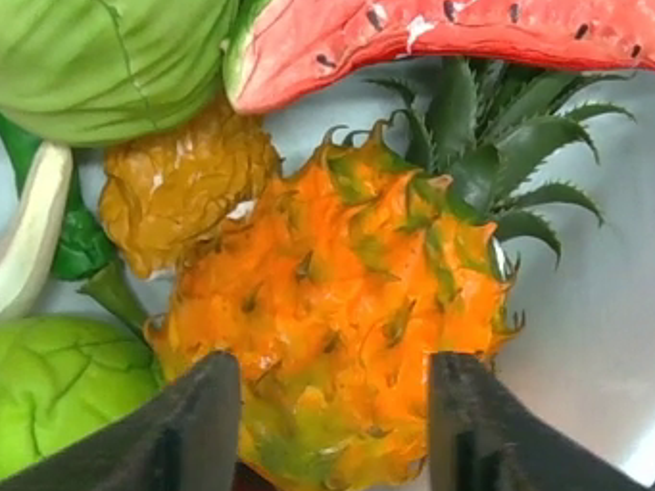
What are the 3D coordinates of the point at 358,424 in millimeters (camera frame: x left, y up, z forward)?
(-8, -48, 222)

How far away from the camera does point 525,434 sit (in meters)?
0.099

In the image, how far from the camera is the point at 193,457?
0.340 feet

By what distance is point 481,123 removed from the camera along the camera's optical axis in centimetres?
25.8

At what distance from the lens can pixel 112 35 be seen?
8.43 inches

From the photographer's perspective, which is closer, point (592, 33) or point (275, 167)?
point (592, 33)

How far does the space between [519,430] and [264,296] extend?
5.04 inches

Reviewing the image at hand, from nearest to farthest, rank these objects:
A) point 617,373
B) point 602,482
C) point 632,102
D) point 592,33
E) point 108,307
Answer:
point 602,482, point 617,373, point 592,33, point 632,102, point 108,307

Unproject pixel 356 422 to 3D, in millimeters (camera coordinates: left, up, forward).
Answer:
(-8, -48, 222)

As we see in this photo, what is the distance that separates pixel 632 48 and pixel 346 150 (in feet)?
0.288

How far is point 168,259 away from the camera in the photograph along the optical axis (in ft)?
0.940

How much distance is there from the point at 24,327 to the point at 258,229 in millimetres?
85

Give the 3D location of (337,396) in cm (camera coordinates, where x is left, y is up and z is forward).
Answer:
(-0.3, -4.0, 21.9)

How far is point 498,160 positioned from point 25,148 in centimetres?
15.4

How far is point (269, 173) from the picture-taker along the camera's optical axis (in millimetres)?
293

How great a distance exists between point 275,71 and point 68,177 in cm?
9.1

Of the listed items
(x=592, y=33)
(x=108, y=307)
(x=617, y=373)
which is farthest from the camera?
(x=108, y=307)

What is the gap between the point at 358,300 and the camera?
8.58 inches

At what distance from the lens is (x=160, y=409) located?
0.111 m

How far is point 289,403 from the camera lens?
22.0 centimetres

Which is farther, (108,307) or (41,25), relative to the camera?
(108,307)

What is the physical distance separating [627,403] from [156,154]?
0.172 metres
